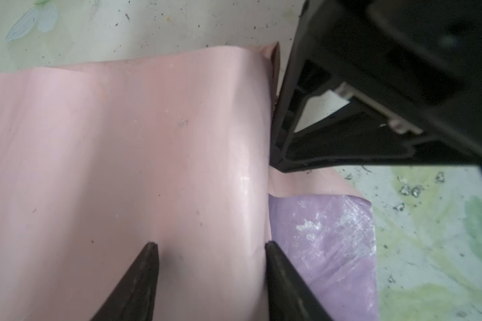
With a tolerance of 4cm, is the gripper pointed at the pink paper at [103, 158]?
no
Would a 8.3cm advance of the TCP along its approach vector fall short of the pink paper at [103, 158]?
no
